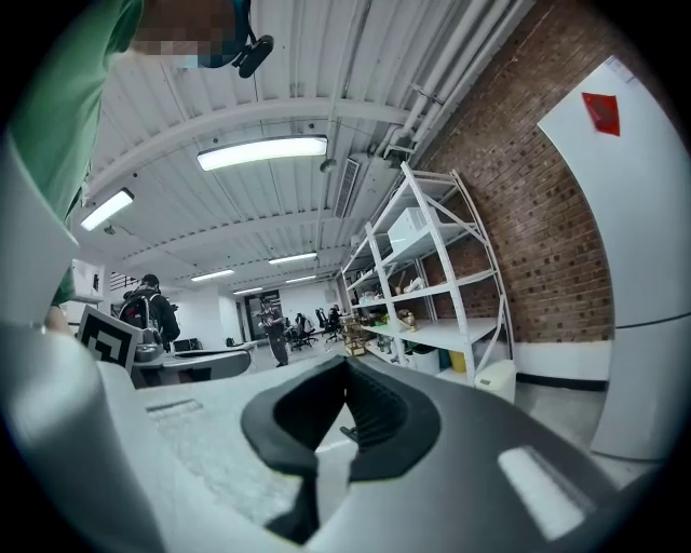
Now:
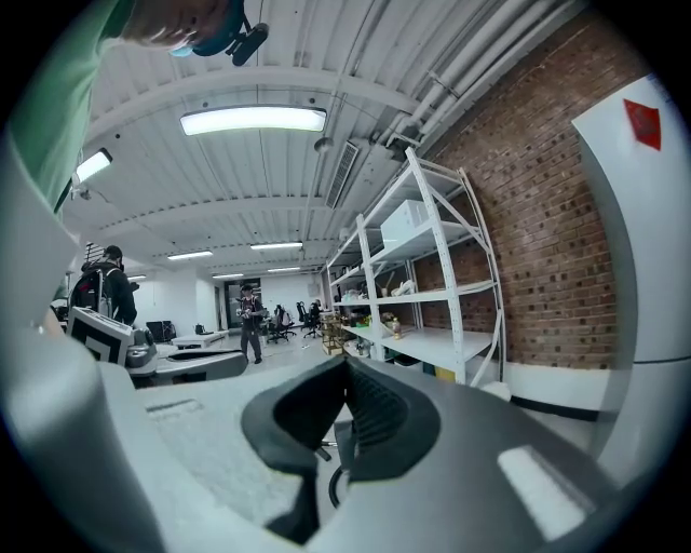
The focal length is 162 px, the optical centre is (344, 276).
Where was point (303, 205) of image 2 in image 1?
[314, 219]
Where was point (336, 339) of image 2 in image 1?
[357, 340]
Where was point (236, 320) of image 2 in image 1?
[260, 331]
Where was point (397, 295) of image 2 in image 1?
[409, 292]
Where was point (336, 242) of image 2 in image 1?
[347, 248]
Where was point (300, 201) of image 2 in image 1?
[311, 215]
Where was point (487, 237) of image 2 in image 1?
[483, 230]
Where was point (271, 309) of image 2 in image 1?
[292, 318]
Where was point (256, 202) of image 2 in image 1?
[270, 221]
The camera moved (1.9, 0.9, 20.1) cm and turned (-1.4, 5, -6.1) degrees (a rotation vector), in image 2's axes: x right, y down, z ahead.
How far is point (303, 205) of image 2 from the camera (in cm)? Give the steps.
In image 1: (314, 219)
Lens distortion: small
With the camera's turn undone = (314, 219) rotated by (1.4, -5, 6.1) degrees = (305, 210)
Disparity in y = 210 - 205 = 5 px, too small to triangulate
Estimated depth ≈ 259.8 cm
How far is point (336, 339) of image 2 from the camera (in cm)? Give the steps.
In image 1: (357, 340)
Lens distortion: small
With the camera's turn undone = (357, 340) rotated by (1.4, -5, 6.1) degrees = (336, 336)
Disparity in y = 336 - 339 = -3 px, too small to triangulate
Estimated depth ≈ 341.8 cm
